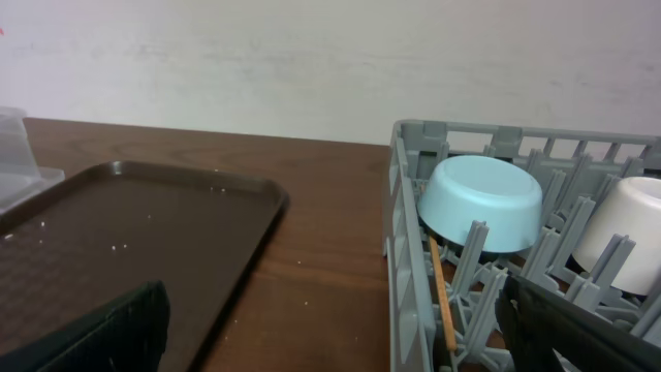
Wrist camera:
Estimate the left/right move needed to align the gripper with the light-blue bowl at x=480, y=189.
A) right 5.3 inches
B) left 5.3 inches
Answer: A
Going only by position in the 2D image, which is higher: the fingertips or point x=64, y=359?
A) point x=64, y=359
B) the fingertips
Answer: B
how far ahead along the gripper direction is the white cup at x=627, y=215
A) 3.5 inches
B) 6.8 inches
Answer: B
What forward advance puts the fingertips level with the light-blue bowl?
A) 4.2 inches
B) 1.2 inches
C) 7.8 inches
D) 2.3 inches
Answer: C
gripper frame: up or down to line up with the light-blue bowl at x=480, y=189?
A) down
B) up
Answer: A
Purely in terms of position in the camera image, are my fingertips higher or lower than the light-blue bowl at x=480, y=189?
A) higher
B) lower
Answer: B
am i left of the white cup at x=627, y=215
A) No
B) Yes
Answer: B
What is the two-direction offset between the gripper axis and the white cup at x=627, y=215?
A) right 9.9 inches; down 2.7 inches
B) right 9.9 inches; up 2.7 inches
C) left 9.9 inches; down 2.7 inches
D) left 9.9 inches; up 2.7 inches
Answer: A
